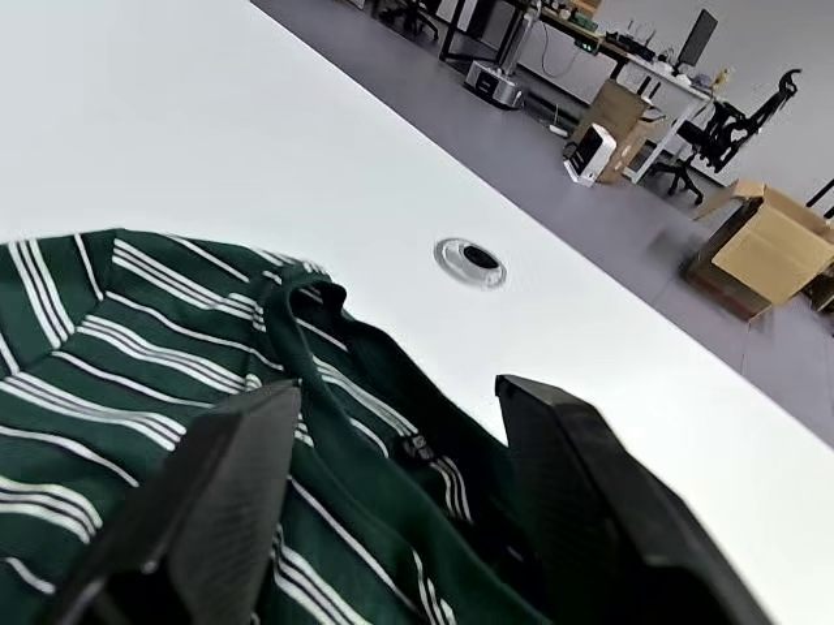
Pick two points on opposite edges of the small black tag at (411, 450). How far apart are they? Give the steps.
Actual size ≈ 1.6 cm
Endpoints: (396, 453), (431, 448)
Size in the image = √((431 − 396)² + (453 − 448)²) = 35 px
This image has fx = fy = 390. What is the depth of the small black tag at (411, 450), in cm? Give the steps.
Depth = focal length × actual size ÷ size in the image = 390 × 1.6 ÷ 35 = 17.8 cm
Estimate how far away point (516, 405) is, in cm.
9.1
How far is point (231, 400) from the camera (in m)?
0.081
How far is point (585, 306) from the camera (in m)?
0.311
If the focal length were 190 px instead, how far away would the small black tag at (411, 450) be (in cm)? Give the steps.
Depth = focal length × actual size ÷ size in the image = 190 × 1.6 ÷ 35 = 8.7 cm
